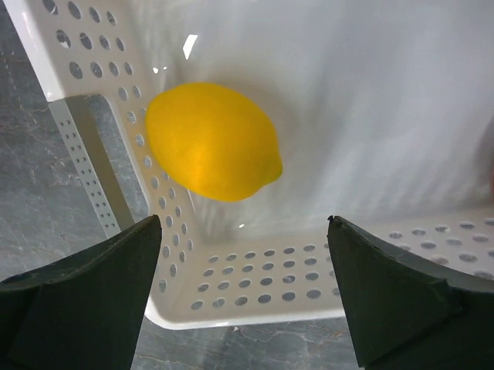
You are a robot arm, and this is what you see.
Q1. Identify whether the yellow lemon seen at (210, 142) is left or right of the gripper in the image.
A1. Left

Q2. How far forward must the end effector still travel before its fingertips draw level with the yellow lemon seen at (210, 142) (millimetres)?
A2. 39 millimetres

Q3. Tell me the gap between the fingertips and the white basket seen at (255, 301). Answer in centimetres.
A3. 6.4 centimetres

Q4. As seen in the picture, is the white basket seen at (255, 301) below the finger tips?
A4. Yes

